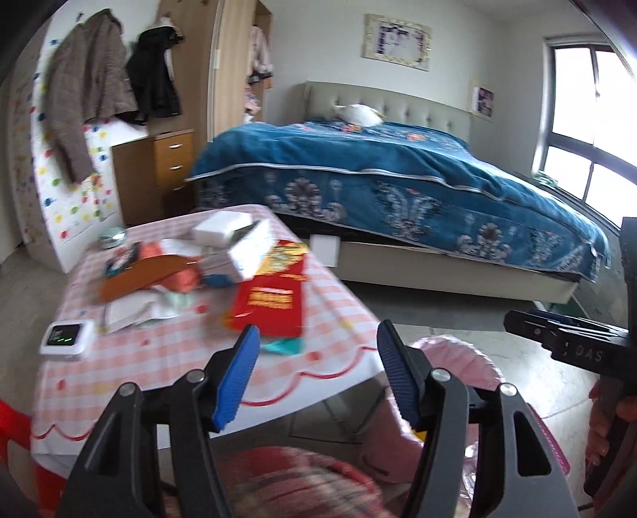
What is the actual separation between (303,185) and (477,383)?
646 mm

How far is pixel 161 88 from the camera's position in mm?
1029

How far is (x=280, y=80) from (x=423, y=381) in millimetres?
2874

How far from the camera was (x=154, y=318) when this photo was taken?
22.7cm

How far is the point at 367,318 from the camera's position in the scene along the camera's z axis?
29.2 cm

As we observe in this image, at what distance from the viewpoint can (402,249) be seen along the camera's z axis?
735mm

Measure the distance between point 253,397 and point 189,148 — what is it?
1.67 metres

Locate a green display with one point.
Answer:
(66, 337)

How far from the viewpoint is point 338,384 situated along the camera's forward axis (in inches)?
8.28

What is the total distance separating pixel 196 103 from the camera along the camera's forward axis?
1.21 meters

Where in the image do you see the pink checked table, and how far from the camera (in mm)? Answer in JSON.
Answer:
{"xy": [179, 351], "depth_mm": 213}

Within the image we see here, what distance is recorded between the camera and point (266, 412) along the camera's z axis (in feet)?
0.59

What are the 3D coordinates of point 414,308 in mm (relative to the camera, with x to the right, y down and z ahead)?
(388, 157, 926)

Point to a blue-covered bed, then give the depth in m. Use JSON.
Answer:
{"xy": [398, 187], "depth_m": 0.604}

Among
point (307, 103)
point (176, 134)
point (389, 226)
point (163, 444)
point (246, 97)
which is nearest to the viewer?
point (163, 444)

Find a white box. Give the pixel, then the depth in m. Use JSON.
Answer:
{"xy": [249, 255], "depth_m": 0.290}

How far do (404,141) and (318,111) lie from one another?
929 mm

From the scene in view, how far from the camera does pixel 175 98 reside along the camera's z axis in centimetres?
114.7

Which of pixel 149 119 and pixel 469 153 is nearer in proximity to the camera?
pixel 149 119

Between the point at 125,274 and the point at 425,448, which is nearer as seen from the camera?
the point at 425,448

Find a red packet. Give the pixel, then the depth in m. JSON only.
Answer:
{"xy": [275, 303], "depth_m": 0.268}

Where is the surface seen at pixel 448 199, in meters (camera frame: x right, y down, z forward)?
(0.367, -0.194, 0.598)
